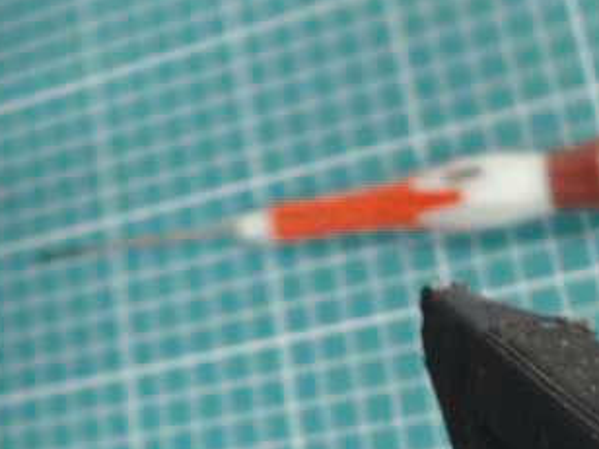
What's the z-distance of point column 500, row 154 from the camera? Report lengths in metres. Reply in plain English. Looking through the camera, point column 500, row 154 is about 0.350 metres away.
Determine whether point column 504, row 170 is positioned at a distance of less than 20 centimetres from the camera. No.
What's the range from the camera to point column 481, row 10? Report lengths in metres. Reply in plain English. The z-distance from the camera to point column 481, row 10 is 0.370 metres.
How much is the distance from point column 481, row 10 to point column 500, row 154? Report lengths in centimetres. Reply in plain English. Between point column 481, row 10 and point column 500, row 154, the distance is 4.8 centimetres.
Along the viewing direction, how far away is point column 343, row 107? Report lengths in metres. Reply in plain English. Point column 343, row 107 has a depth from the camera of 0.375 metres.
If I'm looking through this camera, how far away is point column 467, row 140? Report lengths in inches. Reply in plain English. From the lens, point column 467, row 140 is about 14.1 inches away.
